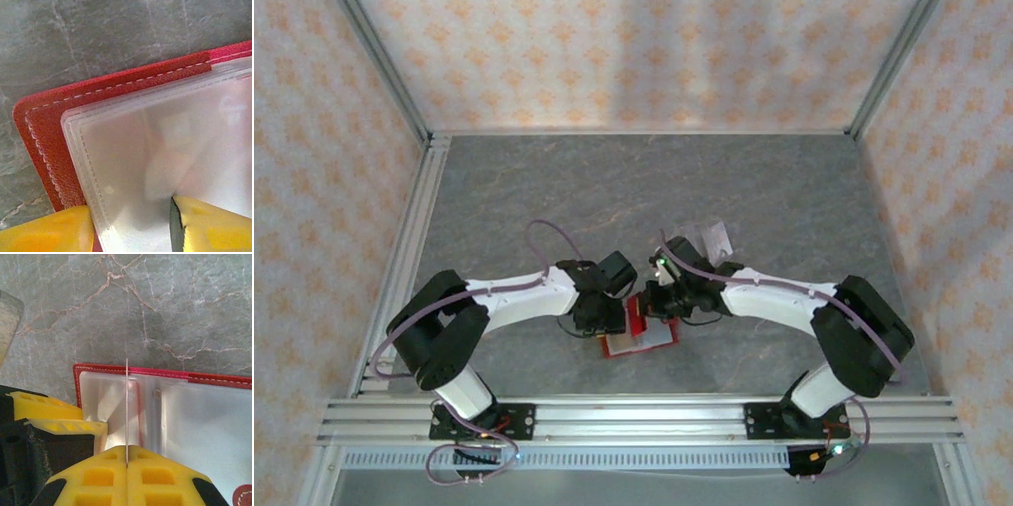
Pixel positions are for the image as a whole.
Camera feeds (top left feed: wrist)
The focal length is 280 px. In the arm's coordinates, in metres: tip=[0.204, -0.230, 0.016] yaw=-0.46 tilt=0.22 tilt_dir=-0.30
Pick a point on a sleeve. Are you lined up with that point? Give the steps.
Sleeve: at (187, 150)
Spot straight below the gripper: (130, 211)
Gap right in the picture ~ 0.018 m
Gap up in the picture ~ 0.022 m
Picture right, in the arm's axes = (cos(yaw), sin(yaw)) = (cos(-0.46), sin(-0.46)) = (0.896, -0.444)
Picture up, in the arm's axes = (-sin(yaw), cos(yaw)) = (0.444, 0.896)
Move = gap right * picture right + gap up * picture up = 0.018 * (0.896, -0.444) + 0.022 * (0.444, 0.896) = (0.026, 0.012) m
New position = tip + move = (0.204, -0.230) + (0.026, 0.012) = (0.230, -0.218) m
Length of the move = sqrt(0.026**2 + 0.012**2) = 0.029 m
Lined up (within 0.02 m)? 0.029 >= 0.02, so no
